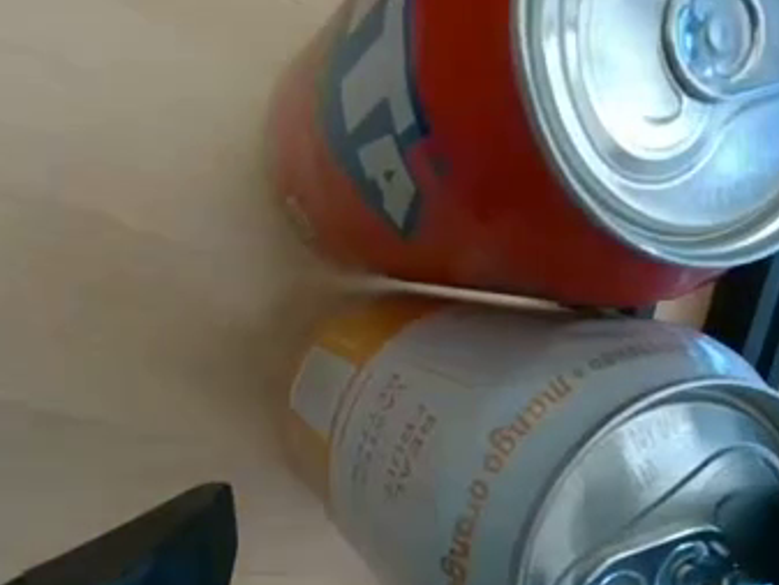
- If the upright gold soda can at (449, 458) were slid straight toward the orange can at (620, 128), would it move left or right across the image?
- right
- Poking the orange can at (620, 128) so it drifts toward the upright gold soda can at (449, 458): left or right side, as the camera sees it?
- right
